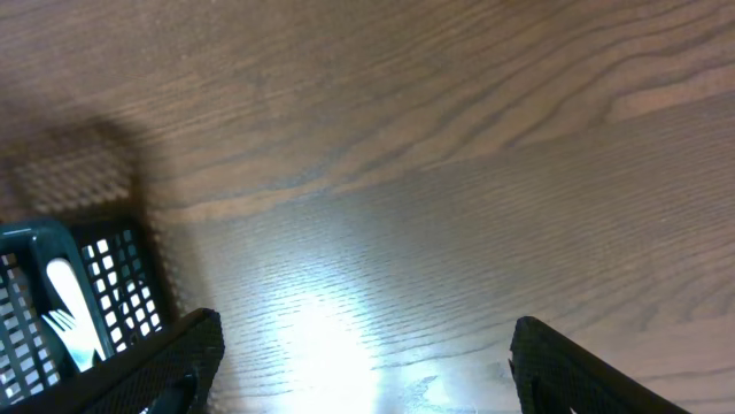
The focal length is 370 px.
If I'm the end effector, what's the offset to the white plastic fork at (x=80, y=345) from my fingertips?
left by 252 mm, down by 177 mm, forward by 172 mm
